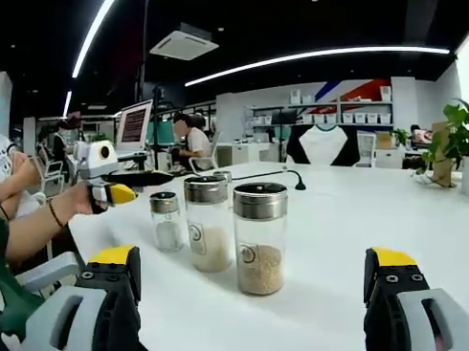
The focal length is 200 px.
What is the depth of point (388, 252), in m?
0.087
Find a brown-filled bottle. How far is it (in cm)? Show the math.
Position in the image: (260, 239)
Edge pixels: (234, 238), (284, 238)
Size in pixels = 284 - 234 = 50 px
Real size ≈ 4.8 cm
Depth = focal length × real size / size in pixels = 200 × 4.8 / 50 = 19.2 cm
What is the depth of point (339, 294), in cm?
17.4
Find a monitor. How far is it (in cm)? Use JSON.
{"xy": [130, 126], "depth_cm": 90.1}
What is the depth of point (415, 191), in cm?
50.4
